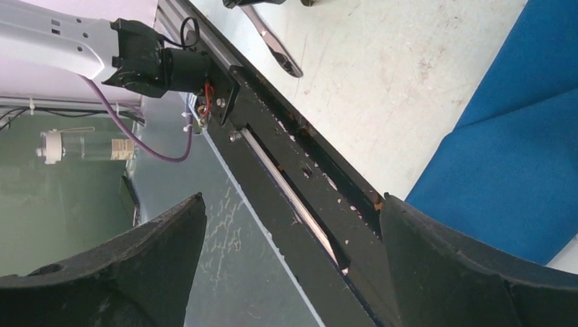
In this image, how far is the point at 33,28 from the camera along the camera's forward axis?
14.31 inches

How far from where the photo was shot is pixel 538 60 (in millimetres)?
187

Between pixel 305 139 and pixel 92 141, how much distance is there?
63.1cm

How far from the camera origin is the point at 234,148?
1.590ft

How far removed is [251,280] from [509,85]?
14.76 inches

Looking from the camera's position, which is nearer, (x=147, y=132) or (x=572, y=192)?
(x=572, y=192)

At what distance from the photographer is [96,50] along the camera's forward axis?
16.13 inches

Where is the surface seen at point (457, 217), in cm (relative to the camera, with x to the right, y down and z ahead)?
(11.0, 3.5, 22.3)

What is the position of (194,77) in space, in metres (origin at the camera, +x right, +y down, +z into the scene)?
(-0.140, -0.127, 0.514)

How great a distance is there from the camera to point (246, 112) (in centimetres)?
46.4

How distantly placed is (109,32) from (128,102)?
1.462 feet

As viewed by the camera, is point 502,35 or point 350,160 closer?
point 502,35

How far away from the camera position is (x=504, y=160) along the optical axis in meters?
0.20

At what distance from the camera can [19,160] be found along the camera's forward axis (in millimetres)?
804

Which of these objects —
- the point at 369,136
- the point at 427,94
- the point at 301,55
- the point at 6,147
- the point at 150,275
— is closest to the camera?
the point at 150,275

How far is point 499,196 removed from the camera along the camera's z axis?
0.665ft

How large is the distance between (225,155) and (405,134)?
29.3cm

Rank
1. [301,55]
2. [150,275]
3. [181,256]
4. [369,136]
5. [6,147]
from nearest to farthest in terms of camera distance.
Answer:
[150,275], [181,256], [369,136], [301,55], [6,147]

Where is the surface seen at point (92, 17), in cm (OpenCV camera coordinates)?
(-39.6, -29.6, 69.9)

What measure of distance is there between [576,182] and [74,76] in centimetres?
86.2

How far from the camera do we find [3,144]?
0.76 metres

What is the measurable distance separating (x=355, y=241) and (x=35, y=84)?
2.457ft

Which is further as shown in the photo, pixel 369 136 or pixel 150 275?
pixel 369 136
